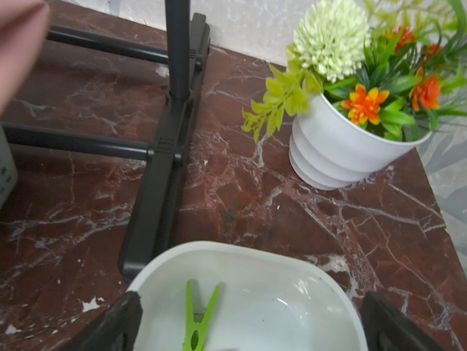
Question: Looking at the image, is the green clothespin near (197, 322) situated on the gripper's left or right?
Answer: Left.

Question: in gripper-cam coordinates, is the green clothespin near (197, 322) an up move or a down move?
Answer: Down.

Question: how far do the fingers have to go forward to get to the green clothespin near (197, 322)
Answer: 2.1in.

